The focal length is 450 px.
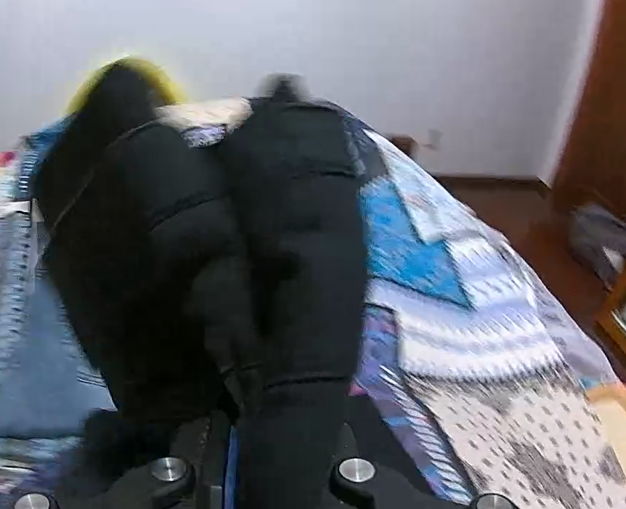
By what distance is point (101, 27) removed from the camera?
3.831ft

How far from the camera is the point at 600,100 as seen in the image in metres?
1.810

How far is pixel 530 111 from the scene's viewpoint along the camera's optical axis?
2011mm

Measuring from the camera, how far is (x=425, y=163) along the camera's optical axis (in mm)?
1968

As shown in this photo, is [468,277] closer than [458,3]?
Yes

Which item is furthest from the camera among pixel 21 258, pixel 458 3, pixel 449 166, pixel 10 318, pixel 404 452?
pixel 449 166

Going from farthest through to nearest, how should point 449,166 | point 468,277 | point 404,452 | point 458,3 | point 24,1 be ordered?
point 449,166
point 458,3
point 24,1
point 468,277
point 404,452

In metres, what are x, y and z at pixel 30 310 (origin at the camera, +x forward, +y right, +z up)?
(0.415, -0.307, -0.060)

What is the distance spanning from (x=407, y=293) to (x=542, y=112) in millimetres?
2084

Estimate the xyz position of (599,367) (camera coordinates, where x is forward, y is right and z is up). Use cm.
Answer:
(50.1, 39.4, -14.5)

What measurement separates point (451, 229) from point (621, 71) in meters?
1.886

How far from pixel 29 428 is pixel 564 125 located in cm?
254.9

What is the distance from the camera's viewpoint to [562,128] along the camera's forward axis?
2.099m

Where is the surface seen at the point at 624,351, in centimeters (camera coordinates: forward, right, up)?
(121.5, 106.9, -30.8)

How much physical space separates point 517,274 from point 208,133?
0.530 meters

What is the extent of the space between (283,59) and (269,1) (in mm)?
220

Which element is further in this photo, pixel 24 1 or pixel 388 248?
pixel 24 1

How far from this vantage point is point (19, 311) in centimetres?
42.0

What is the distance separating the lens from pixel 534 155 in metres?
2.211

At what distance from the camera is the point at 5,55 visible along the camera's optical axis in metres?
1.076

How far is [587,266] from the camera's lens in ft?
5.506

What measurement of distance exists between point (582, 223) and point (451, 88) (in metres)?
0.804
